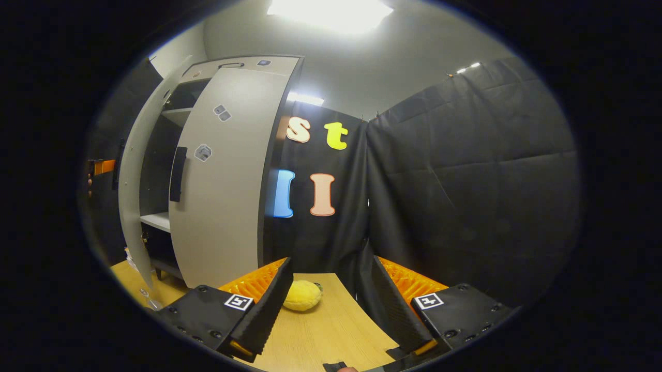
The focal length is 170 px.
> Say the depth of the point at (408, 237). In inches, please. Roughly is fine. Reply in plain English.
Along the camera's viewing axis, the point at (408, 237) is 30 inches out.
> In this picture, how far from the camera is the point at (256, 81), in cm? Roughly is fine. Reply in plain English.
Measured from the camera, the point at (256, 81) is 41 centimetres away.
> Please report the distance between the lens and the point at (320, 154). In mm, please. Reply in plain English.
Looking through the camera, the point at (320, 154) is about 1074 millimetres away.
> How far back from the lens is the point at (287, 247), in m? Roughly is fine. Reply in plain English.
The point at (287, 247) has a depth from the camera of 0.96 metres.
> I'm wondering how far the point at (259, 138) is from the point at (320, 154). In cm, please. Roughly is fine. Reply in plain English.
The actual distance between the point at (320, 154) and the point at (259, 138) is close to 68 centimetres.
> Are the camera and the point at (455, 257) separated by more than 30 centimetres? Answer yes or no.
yes
